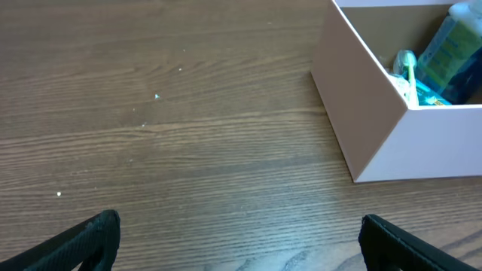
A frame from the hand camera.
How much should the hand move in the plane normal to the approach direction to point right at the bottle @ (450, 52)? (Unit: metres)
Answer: The gripper should go 0.235 metres to the right and 0.037 metres up.
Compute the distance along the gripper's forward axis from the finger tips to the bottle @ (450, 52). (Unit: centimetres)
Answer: About 21.5 centimetres.
